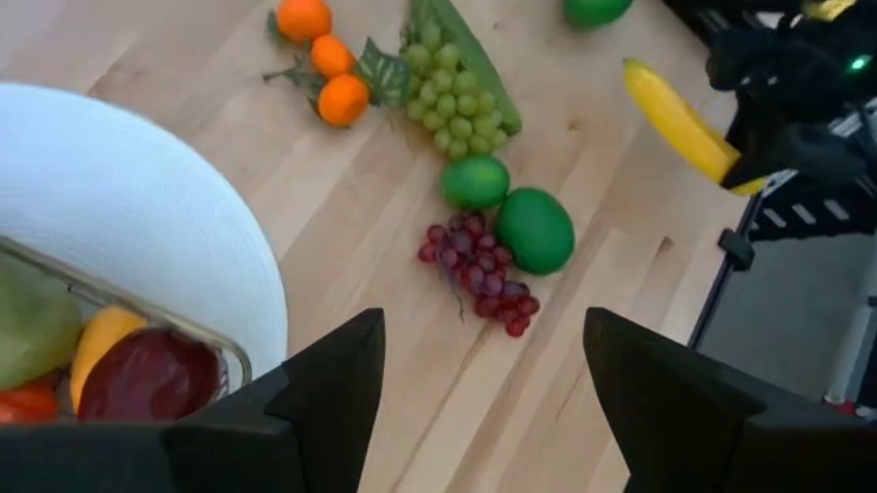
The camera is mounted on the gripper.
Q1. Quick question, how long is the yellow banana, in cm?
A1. 14.4

